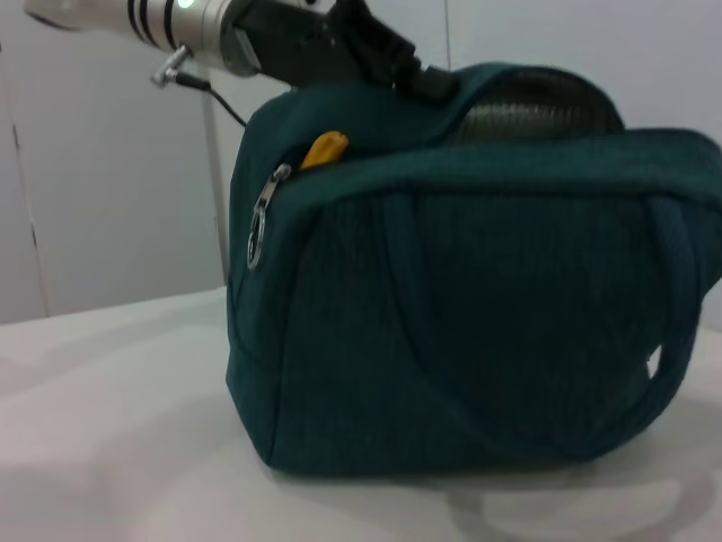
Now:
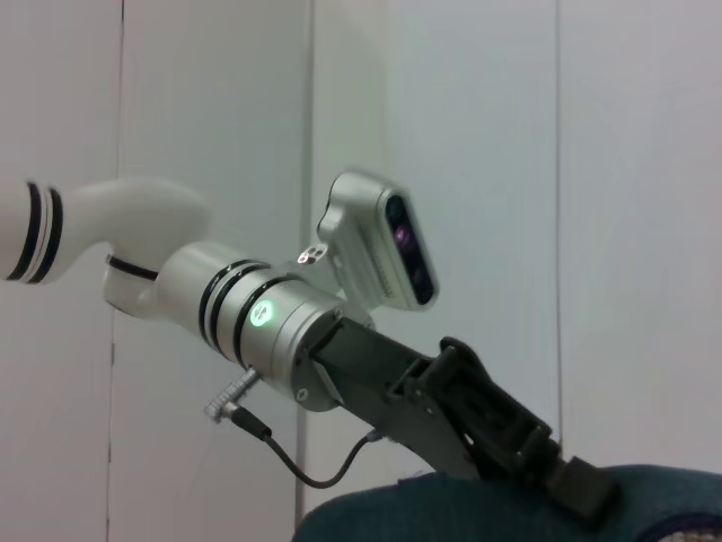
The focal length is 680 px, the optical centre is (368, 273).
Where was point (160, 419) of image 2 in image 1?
[72, 183]
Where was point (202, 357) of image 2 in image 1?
[103, 120]
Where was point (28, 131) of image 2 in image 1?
out of view
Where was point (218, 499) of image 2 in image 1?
[143, 251]
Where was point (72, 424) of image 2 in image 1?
out of view
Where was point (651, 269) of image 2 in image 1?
out of view
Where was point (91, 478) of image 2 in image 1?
[16, 241]
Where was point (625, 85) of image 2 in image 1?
out of view
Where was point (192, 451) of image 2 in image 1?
[110, 210]
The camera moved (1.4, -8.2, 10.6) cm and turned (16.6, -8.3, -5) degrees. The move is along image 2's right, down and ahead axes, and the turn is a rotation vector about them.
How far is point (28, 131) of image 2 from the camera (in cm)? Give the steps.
Same point in image 1: out of view, so can't triangulate
Estimated depth ~ 115.7 cm
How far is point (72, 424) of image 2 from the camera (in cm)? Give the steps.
Same point in image 1: out of view, so can't triangulate
Estimated depth ~ 112.5 cm
